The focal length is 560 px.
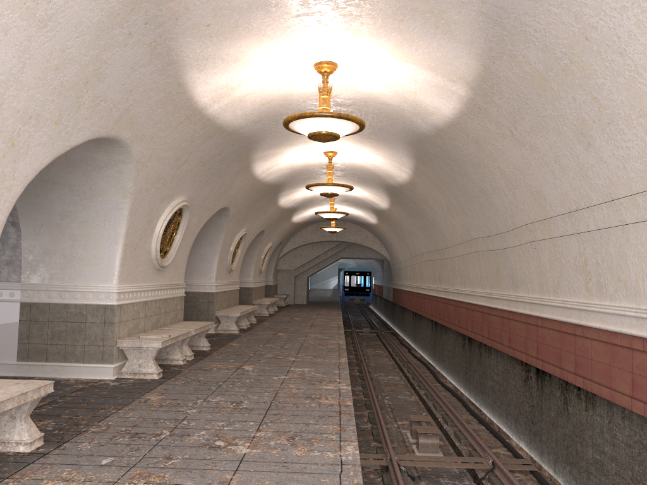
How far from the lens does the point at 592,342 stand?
19.1 ft

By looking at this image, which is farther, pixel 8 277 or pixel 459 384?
pixel 459 384

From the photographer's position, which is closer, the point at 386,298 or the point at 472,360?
the point at 472,360

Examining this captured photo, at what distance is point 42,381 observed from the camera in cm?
456

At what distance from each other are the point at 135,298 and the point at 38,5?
500 centimetres

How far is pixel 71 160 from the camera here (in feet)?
22.1

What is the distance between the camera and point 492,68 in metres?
5.49

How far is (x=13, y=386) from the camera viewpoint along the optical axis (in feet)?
14.3

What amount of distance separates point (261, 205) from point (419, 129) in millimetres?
7109

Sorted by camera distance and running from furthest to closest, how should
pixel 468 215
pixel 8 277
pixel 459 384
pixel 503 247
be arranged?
pixel 459 384, pixel 468 215, pixel 503 247, pixel 8 277

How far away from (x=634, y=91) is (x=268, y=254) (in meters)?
18.1

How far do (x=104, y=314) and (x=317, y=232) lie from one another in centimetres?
1886

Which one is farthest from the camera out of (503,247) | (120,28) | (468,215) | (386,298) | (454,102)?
(386,298)

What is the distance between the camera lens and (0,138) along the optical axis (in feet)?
14.3

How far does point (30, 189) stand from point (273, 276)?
60.9 feet

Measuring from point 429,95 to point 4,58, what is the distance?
4.76m

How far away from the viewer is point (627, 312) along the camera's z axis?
16.7 feet

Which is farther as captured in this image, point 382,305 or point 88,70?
point 382,305

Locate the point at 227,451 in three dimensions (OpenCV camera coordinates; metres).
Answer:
(-0.77, 1.68, 4.48)

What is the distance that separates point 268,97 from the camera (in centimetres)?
775

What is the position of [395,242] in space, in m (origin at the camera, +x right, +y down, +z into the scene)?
(2.74, 0.01, 21.39)

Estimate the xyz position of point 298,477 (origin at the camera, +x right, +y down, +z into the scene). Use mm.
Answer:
(-176, 1660, 3951)

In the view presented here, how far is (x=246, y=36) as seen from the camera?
5790 millimetres
